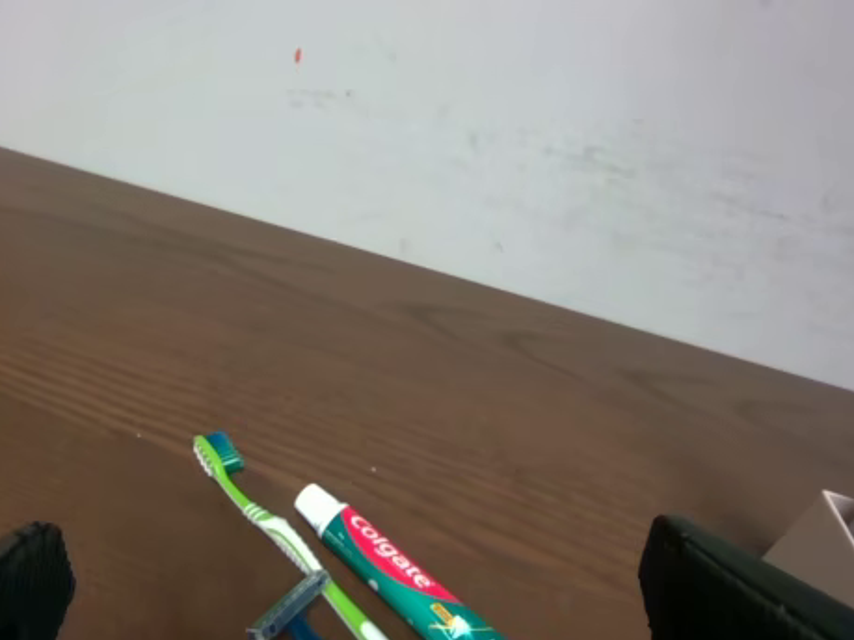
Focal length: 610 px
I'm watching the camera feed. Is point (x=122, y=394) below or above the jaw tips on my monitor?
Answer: Above
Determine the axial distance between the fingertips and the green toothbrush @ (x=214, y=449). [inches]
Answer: Roughly 7.8 inches
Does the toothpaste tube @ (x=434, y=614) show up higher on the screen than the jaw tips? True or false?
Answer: False
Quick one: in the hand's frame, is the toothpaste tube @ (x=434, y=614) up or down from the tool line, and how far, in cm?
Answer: 15.3 centimeters down
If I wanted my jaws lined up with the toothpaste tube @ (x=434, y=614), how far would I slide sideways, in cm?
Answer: 4.1 centimeters right
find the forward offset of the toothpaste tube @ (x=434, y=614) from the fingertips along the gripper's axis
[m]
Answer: Roughly 0.112 meters
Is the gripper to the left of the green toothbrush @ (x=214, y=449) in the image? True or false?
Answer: False
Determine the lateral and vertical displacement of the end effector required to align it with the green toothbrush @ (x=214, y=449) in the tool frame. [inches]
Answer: 2.7 inches left; 5.1 inches down
